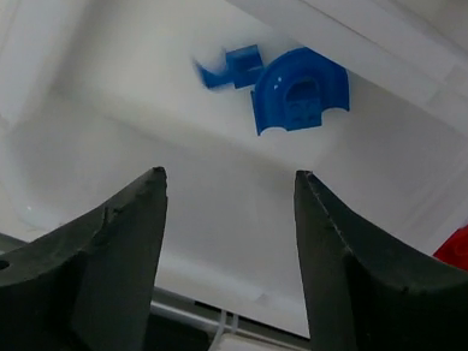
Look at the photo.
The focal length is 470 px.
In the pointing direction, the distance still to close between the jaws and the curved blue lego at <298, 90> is 7.3 centimeters.
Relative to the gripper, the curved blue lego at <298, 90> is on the right.
